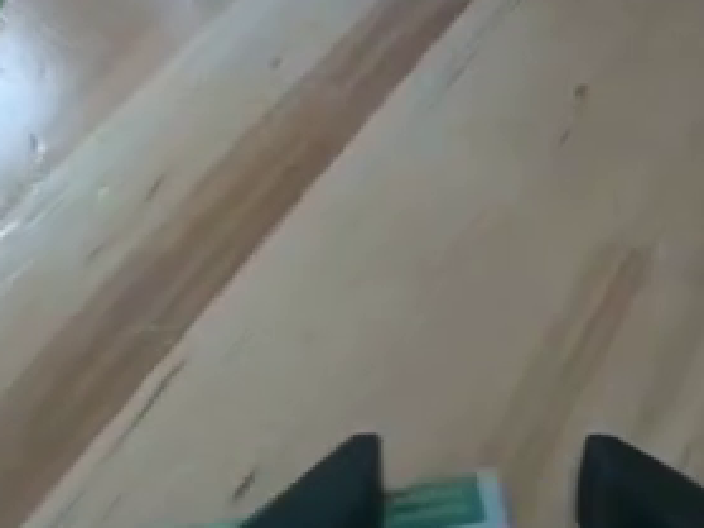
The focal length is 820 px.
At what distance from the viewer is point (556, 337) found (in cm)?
11.2

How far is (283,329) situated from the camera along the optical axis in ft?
0.389

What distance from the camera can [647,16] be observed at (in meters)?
0.144

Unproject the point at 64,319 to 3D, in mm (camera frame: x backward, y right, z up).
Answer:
(-125, -42, -8)

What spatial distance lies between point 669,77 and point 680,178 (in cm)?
2.1

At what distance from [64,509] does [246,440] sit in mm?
25

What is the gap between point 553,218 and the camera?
0.123 m

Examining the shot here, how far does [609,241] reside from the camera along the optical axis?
11.9cm

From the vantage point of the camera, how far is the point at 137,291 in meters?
0.126

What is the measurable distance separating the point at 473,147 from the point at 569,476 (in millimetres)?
56

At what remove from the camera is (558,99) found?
13.6 cm

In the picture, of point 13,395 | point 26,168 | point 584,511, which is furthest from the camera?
point 26,168

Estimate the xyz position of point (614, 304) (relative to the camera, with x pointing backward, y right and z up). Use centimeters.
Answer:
(-11.3, 3.7, -0.6)

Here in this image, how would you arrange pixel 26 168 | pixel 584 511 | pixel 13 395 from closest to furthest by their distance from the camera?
pixel 584 511 < pixel 13 395 < pixel 26 168

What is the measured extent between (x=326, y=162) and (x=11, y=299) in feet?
0.172

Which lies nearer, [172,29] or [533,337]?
[533,337]

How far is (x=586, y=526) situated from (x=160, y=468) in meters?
0.056

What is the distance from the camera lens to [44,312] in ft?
0.413

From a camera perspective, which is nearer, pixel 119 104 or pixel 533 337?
pixel 533 337

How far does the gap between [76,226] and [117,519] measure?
0.050 m

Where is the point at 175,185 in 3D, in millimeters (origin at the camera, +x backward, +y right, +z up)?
(-136, -28, 12)

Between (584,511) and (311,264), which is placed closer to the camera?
(584,511)

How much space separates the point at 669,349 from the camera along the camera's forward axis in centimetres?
10.9
